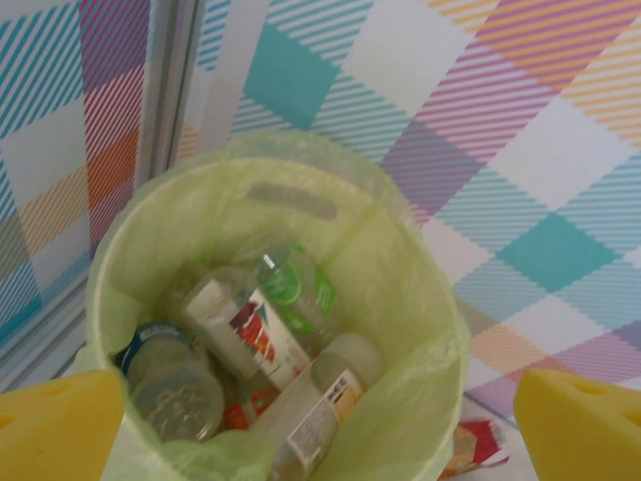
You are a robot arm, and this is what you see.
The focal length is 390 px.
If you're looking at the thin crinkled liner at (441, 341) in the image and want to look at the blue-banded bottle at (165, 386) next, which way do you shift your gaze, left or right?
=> left
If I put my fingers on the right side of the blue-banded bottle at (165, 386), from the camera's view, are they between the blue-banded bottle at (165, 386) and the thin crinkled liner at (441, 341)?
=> yes
